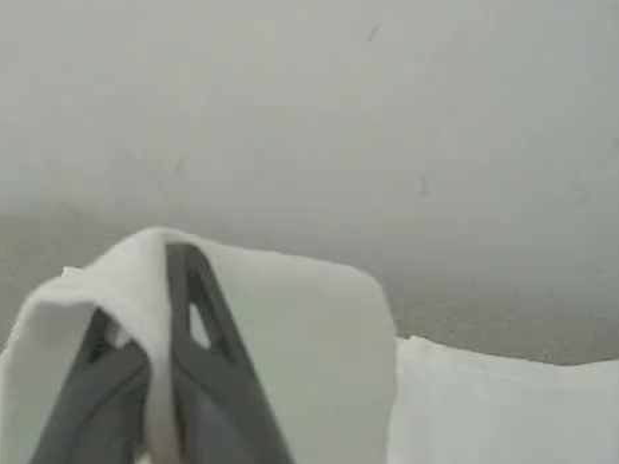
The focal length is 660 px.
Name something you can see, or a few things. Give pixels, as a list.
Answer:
- cloth (115, 286)

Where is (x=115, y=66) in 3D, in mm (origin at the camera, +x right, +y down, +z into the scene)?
(-177, -153, 579)

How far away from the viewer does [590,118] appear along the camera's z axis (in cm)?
47.7

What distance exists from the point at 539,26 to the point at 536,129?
77 millimetres

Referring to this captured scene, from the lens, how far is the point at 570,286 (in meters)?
0.571

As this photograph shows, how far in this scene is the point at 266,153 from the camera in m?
0.588

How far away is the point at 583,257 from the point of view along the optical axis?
0.551 metres

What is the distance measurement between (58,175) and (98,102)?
141mm

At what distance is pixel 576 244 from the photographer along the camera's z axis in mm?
546

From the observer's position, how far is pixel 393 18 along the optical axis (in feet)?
1.543

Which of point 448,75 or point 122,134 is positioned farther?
point 122,134

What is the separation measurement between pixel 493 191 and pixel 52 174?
1.522 feet

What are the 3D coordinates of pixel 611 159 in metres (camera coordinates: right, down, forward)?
(0.200, -0.050, 0.492)

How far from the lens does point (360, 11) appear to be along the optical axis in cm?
47.5

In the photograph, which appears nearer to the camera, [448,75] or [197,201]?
[448,75]

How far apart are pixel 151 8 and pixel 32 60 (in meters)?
0.169

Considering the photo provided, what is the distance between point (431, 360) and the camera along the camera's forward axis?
1.215ft
